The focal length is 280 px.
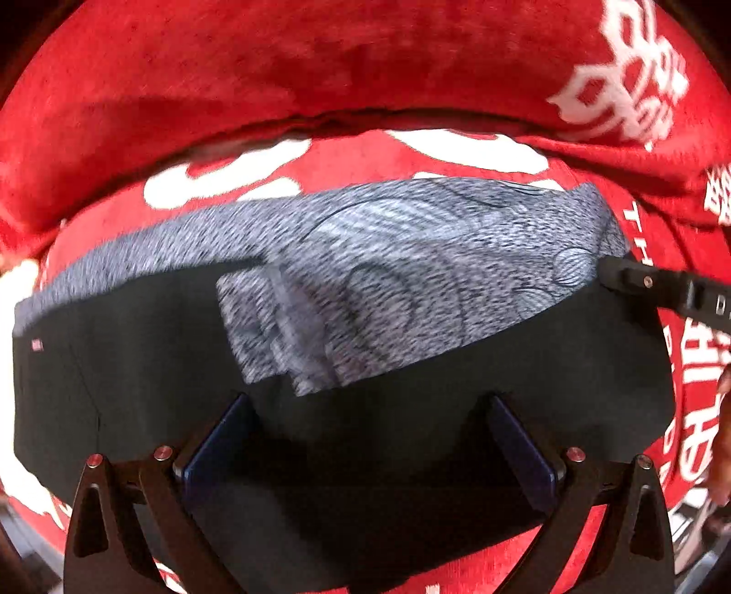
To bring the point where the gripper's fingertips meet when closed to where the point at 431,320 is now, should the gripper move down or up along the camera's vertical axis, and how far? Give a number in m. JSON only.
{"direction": "up", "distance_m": 0.031}

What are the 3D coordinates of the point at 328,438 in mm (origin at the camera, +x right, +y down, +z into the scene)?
(-14, 50, 101)

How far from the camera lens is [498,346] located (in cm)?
10.8

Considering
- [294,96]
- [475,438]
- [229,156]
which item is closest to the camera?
[475,438]

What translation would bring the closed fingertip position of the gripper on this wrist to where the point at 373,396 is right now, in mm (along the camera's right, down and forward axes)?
(3, -2, -27)

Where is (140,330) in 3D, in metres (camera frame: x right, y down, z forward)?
(-0.113, 0.010, 0.109)

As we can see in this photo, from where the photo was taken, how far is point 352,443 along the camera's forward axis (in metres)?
0.099

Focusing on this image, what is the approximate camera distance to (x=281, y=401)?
10.7cm

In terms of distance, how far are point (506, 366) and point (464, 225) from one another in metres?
0.069

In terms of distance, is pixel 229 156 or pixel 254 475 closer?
pixel 254 475

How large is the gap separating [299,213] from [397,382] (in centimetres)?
8.3

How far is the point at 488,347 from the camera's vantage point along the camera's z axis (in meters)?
0.107

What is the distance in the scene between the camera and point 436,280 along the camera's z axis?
0.338 feet

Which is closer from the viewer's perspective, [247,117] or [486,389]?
[486,389]

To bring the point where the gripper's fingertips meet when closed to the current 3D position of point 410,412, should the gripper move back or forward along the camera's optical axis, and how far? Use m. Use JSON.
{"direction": "back", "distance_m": 0.028}

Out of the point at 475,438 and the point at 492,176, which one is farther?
the point at 492,176

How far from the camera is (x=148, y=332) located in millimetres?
109

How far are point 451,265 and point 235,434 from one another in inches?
4.06

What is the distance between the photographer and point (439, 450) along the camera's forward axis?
99 millimetres

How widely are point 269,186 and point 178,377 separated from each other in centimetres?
12.1

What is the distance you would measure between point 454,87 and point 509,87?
3.8 centimetres

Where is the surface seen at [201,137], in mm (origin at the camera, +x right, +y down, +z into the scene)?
(-116, -122, 147)

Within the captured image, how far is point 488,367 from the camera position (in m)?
0.106

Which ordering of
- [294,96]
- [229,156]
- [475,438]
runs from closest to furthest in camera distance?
[475,438]
[294,96]
[229,156]

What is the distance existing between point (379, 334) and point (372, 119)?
0.508 feet

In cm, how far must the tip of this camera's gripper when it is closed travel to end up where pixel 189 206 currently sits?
16.1

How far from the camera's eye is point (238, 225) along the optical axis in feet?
0.388
